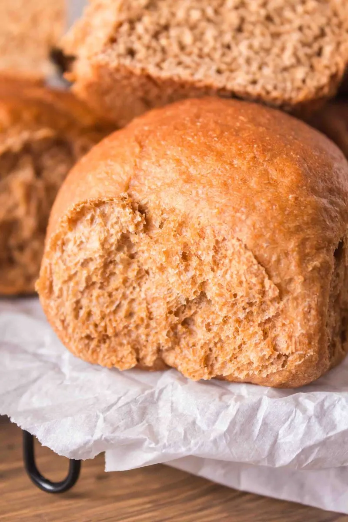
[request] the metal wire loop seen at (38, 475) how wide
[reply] 1.6 cm
